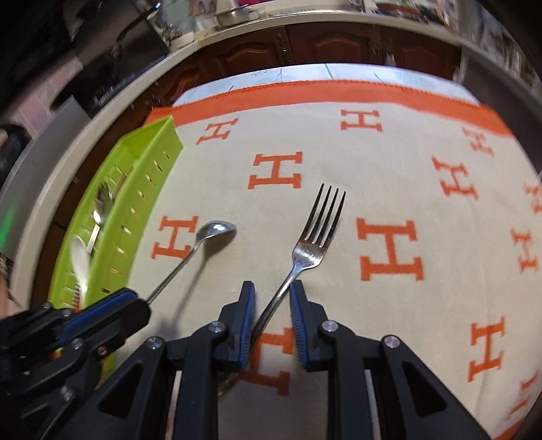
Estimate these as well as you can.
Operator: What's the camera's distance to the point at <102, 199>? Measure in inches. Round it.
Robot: Roughly 8 in.
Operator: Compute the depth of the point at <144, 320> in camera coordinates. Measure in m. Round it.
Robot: Roughly 0.09 m.
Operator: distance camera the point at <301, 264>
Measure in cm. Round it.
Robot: Roughly 13 cm.
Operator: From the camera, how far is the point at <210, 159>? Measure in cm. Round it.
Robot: Roughly 21 cm.
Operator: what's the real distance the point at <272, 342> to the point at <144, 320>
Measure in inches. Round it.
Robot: Roughly 3 in.
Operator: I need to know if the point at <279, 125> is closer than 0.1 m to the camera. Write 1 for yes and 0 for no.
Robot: 0
